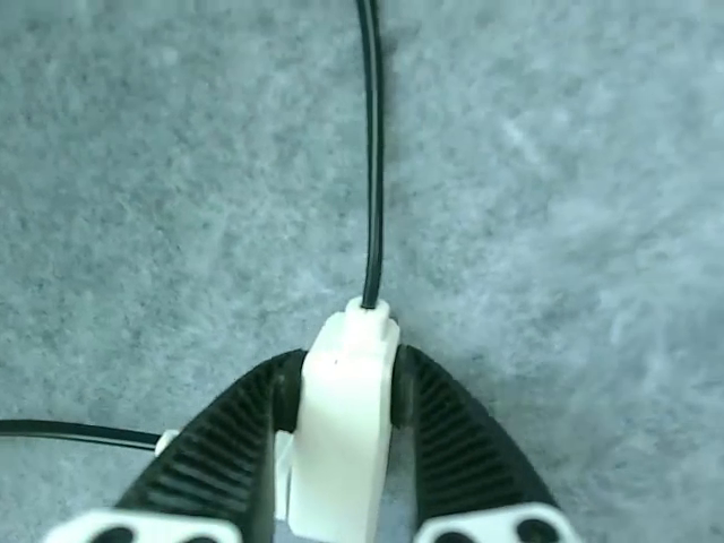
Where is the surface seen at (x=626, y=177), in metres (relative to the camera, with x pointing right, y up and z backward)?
(0.051, 0.019, -0.104)

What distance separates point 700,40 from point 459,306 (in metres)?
0.070

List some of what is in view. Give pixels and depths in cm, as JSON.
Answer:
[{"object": "white two-prong plug", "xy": [346, 417], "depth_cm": 11.3}]

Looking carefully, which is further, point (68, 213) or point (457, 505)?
point (68, 213)

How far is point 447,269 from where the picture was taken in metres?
0.120

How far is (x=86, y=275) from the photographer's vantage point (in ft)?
0.501

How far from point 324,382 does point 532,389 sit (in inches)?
2.01

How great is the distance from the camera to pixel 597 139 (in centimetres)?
10.3

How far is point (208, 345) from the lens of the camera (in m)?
0.148

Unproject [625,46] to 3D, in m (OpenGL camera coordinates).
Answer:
(0.047, 0.043, -0.097)

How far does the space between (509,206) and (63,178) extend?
12.2 centimetres

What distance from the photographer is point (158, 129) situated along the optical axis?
0.428 feet

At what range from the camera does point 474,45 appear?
0.104 m

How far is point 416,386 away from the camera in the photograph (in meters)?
0.109

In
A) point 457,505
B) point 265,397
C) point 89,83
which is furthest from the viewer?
point 89,83

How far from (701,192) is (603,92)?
0.028m

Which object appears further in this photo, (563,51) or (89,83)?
(89,83)

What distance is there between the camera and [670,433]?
119 millimetres
